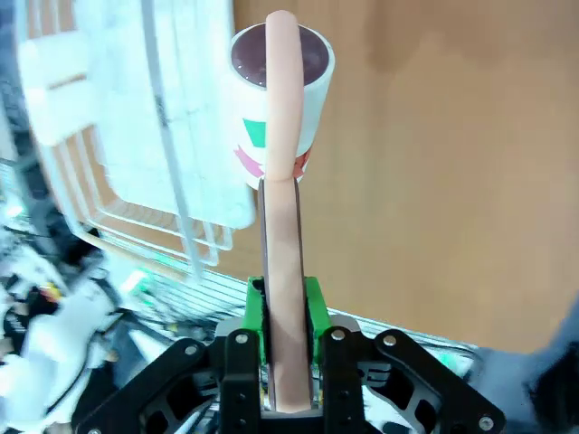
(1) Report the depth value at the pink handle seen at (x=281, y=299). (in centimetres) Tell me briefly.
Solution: Approximately 13.4 centimeters.
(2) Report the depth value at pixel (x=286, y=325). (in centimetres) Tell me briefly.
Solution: Approximately 13.0 centimeters.
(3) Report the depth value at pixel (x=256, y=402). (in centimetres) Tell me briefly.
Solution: Approximately 8.2 centimeters.
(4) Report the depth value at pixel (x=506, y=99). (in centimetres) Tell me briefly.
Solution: Approximately 25.7 centimeters.
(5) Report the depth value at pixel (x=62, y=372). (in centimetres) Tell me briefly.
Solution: Approximately 64.9 centimeters.
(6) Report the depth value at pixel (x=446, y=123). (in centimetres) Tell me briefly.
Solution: Approximately 29.9 centimeters.
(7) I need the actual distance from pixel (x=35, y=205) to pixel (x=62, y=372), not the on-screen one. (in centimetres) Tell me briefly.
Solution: ~121.7 centimeters
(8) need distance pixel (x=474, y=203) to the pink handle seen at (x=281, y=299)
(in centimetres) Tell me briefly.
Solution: Estimated: 28.8 centimeters.
